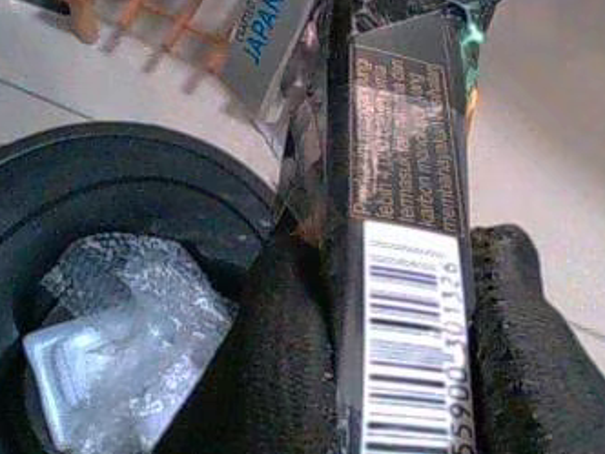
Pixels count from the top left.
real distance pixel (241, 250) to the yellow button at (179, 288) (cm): No yellow button in this image
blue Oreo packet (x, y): No blue Oreo packet visible
distance from pixel (8, 241) to pixel (385, 103) (cm): 46
